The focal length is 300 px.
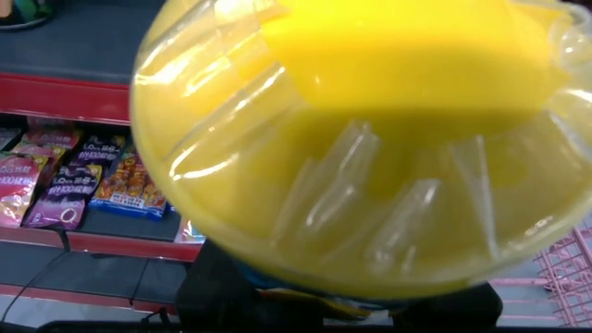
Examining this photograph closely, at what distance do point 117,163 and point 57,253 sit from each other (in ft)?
1.796

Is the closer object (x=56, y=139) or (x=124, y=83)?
(x=124, y=83)

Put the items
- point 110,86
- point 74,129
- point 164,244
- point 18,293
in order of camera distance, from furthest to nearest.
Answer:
point 18,293 > point 74,129 > point 164,244 > point 110,86

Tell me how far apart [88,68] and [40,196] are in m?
0.541

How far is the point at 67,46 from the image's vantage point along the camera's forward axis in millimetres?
324

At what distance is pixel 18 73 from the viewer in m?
0.293

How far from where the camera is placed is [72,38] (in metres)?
0.335

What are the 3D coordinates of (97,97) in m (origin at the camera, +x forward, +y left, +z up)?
(0.293, 0.190, 0.068)

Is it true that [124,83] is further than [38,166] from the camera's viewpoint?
No

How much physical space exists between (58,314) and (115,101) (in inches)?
40.84

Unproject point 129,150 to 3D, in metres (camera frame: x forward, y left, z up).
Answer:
(0.722, 0.394, 0.042)

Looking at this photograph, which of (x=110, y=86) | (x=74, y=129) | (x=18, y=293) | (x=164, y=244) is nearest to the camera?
(x=110, y=86)

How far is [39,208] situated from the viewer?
654 mm

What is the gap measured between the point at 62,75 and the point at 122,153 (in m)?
0.462

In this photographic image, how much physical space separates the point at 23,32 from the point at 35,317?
1012 mm

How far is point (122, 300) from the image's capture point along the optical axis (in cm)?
95.1

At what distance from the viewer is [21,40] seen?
32.9cm

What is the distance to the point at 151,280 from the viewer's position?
0.971 meters

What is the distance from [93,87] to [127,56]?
53 millimetres

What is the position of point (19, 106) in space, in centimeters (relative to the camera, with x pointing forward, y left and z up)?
(30.1, 27.2, 6.1)

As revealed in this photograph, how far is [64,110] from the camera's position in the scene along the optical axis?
30.0 cm

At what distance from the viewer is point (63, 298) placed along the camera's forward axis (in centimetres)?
96.8

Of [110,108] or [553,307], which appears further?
[553,307]
